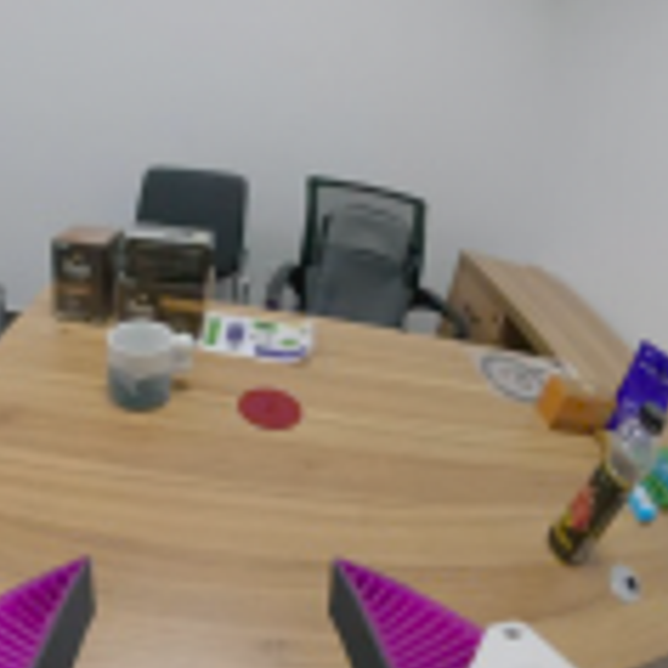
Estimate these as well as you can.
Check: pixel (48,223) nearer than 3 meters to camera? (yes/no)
yes
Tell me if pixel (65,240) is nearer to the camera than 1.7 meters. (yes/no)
yes
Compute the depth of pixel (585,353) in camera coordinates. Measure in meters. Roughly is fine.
1.2 meters
